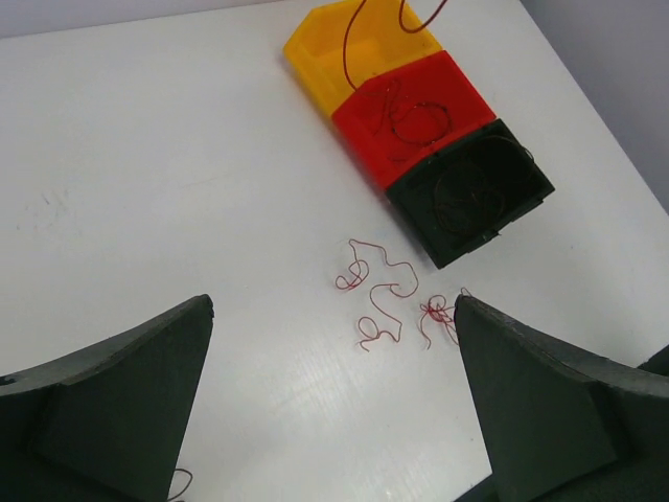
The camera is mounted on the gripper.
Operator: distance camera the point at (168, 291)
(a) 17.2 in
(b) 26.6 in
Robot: a
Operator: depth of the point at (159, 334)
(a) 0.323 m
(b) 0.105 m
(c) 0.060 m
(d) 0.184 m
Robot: b
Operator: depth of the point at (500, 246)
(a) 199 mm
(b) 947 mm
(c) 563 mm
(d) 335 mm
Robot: c
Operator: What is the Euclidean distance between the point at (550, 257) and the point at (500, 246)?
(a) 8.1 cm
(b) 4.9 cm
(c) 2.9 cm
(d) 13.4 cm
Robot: a
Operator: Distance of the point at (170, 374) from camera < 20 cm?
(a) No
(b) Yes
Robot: b
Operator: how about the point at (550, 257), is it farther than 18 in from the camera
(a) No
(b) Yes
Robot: b
